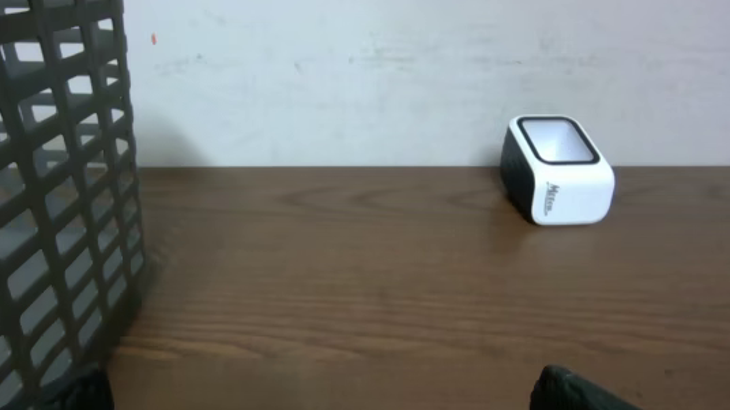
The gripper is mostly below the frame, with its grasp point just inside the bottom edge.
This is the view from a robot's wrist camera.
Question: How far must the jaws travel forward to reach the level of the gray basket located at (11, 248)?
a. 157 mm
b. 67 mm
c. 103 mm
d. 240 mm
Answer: c

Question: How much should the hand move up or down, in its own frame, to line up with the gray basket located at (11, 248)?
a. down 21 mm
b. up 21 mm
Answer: a

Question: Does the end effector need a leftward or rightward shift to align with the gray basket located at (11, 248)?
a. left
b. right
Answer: a

